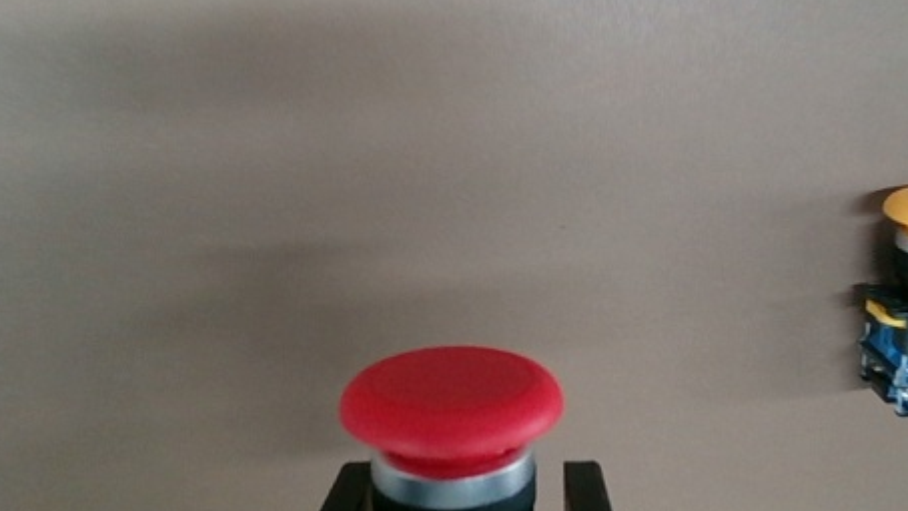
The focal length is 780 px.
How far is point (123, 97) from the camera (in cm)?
25.0
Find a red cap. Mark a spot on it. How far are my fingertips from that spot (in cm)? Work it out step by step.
Where the fingertips would meet: pixel (470, 501), depth ≈ 16.4 cm
Red cap: pixel (447, 411), depth ≈ 12.8 cm
Ahead = object depth - fingertip depth = 12.8 - 16.4 = -3.6 cm
Right of the fingertips ≈ -0.1 cm
Down from the fingertips ≈ -2.8 cm
Distance = sqrt(ahead^2 + right^2 + down^2) = sqrt((-3.6)^2 + (-0.1)^2 + (-2.8)^2) = 4.6 cm
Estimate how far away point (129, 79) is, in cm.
24.9
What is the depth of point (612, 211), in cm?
27.2
